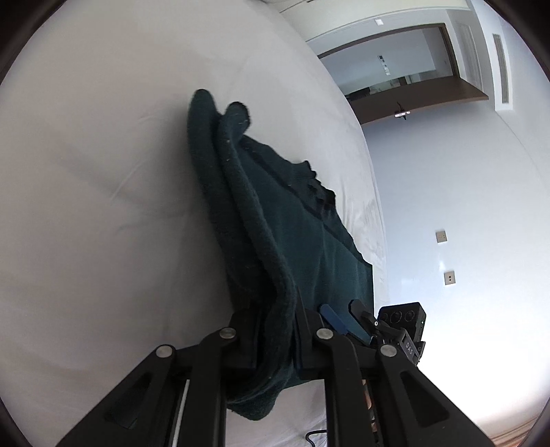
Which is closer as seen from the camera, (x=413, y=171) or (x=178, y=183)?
(x=178, y=183)

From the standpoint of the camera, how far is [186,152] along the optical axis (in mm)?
162

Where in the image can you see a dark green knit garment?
(309, 227)

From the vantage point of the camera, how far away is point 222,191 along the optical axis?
0.13 meters

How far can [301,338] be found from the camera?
7.7 centimetres

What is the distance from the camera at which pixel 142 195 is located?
126mm

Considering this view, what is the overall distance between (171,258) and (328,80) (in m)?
1.19

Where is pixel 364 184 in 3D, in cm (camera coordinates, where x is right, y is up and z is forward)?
(34.0, 19.8, 72.7)

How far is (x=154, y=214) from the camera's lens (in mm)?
133

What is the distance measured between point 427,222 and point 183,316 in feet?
5.90

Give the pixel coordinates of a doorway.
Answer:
[395, 69]

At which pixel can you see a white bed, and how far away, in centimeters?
(103, 172), 10.3 centimeters

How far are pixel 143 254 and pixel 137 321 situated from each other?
45 mm

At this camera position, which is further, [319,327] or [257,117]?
[257,117]

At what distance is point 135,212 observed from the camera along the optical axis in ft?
0.40

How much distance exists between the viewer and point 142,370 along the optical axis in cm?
5.1

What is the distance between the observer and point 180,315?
0.438 feet

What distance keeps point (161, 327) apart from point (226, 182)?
107 mm

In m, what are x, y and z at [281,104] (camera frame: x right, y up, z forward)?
(0.012, 0.242, 0.329)

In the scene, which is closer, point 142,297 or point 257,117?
point 142,297
